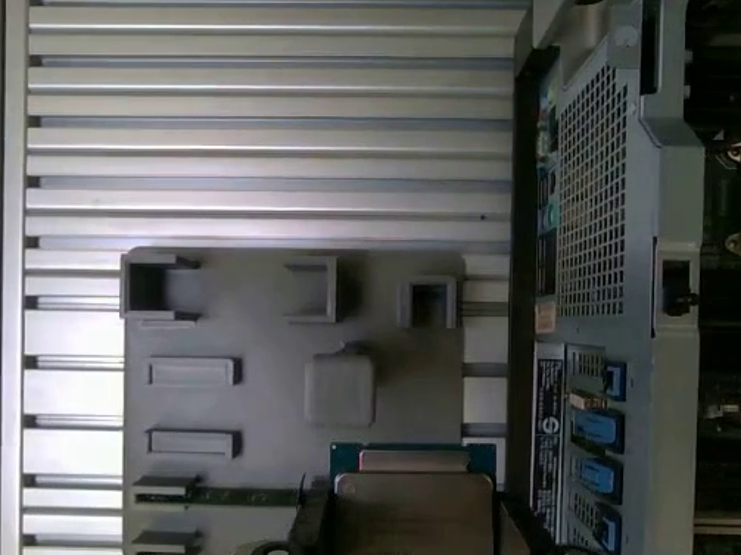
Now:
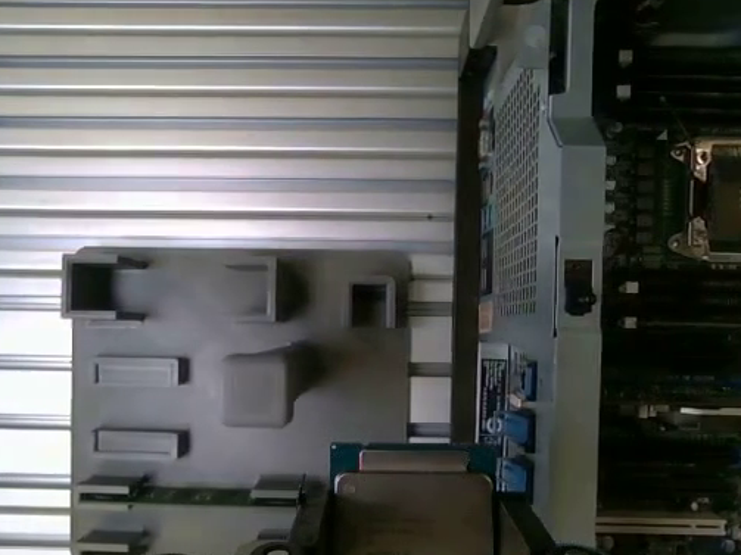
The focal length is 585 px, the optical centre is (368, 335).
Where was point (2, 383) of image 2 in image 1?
[53, 384]
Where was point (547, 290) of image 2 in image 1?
[641, 291]
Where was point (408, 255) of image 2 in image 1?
[462, 255]
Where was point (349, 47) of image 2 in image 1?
[403, 47]
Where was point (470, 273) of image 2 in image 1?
[526, 273]
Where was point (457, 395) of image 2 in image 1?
[513, 395]
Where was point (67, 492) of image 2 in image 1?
[118, 493]
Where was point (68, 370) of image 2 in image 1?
[120, 370]
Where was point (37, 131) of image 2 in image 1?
[89, 131]
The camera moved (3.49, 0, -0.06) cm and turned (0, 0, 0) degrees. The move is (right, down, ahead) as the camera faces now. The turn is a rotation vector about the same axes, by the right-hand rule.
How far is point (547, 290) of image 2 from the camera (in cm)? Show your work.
Same point in image 1: (641, 291)
Lens distortion: small
Without the rotation = (641, 291) rotated by (0, 0, 0) degrees = (641, 291)
Parallax in x = 641 - 547 = 94 px
Pixels from centre = 641 - 368 = 273 px
Depth = (focal length * move right - pixels from centre * move ahead) / parallax = (585 * 3.49 - 273 * (-0.06)) / 94 = (2041.65 - (-16.38)) / 94 = 2058.03 / 94 = 21.9 cm
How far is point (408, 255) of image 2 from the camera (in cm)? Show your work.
Same point in image 1: (462, 255)
Lens distortion: small
Without the rotation = (462, 255) rotated by (0, 0, 0) degrees = (462, 255)
Parallax in x = 462 - 408 = 54 px
Pixels from centre = 462 - 368 = 94 px
Depth = (focal length * move right - pixels from centre * move ahead) / parallax = (585 * 3.49 - 94 * (-0.06)) / 54 = (2041.65 - (-5.64)) / 54 = 2047.29 / 54 = 37.9 cm
